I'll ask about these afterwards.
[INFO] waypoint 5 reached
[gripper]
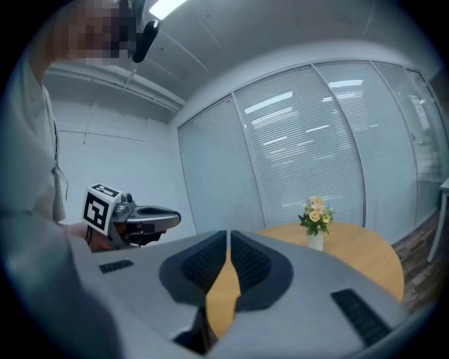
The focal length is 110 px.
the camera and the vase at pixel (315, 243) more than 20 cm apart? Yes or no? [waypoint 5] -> Yes.
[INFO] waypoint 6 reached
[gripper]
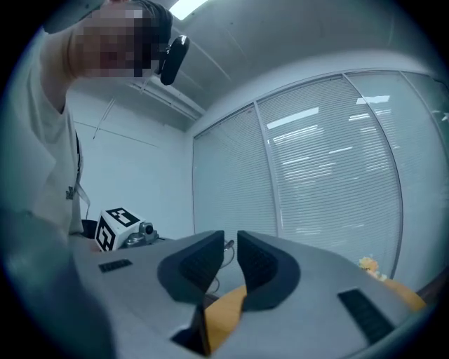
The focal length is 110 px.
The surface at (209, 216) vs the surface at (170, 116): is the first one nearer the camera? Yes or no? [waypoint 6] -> Yes.
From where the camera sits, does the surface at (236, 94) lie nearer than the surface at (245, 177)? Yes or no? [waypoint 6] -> No.
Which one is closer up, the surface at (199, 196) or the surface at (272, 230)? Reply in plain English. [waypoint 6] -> The nearer to the camera, of the surface at (199, 196) and the surface at (272, 230), is the surface at (272, 230).
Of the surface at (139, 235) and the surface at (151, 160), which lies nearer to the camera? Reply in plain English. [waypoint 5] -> Between the surface at (139, 235) and the surface at (151, 160), the one more in the foreground is the surface at (139, 235).
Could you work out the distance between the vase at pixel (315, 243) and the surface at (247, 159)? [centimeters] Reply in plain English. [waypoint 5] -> Measured in 3D, the distance from the vase at pixel (315, 243) to the surface at (247, 159) is 95.3 cm.
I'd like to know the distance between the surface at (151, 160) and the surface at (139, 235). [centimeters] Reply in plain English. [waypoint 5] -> Going straight from the surface at (151, 160) to the surface at (139, 235) covers 161.1 cm.
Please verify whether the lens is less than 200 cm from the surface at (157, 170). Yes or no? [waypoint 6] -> Yes.
